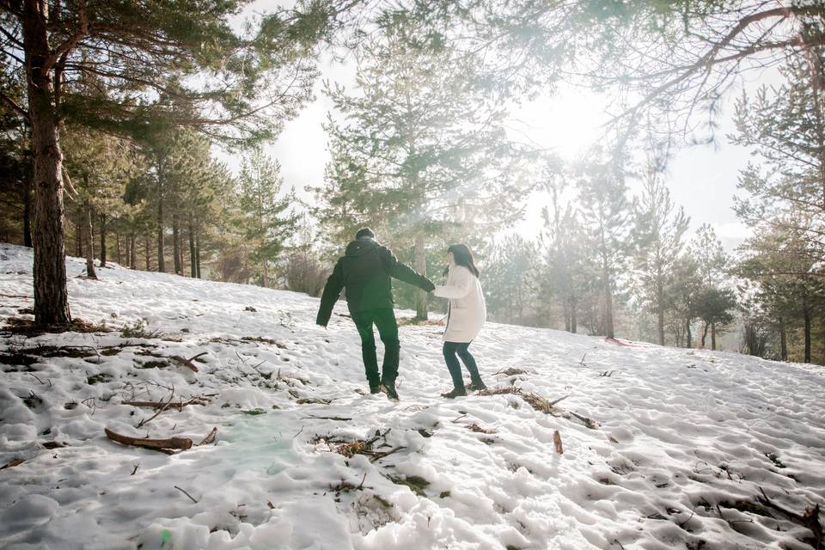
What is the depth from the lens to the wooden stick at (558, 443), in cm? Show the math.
Edge pixels: (555, 430), (560, 454)
Physical span across the view ~ 21.9 cm
Span in pixels = sqrt((560 - 555)**2 + (454 - 430)**2) = 25 px
Focal length ~ 340 px
Depth = focal length * physical span / span in pixels = 340 * 21.9 / 25 = 297.8 cm
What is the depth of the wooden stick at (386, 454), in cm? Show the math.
Edge pixels: (370, 460), (404, 446)
Physical span across the view ~ 26.4 cm
Span in pixels = sqrt((404 - 370)**2 + (460 - 446)**2) = 37 px
Depth = focal length * physical span / span in pixels = 340 * 26.4 / 37 = 242.6 cm
